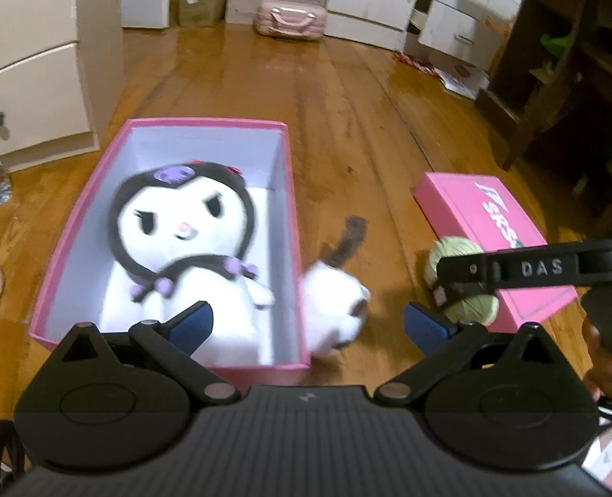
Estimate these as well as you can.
Question: Along the viewing direction, how far away is the point at (551, 206)? Report lengths in cm. A rough figure will do.
Answer: 58 cm.

Question: Is the point at (523, 242) in front of the point at (426, 63), as seen from the camera?
Answer: Yes.

Question: Ranking the point at (350, 268) and the point at (243, 335) by distance from the camera, which comes out farther?
Answer: The point at (350, 268).

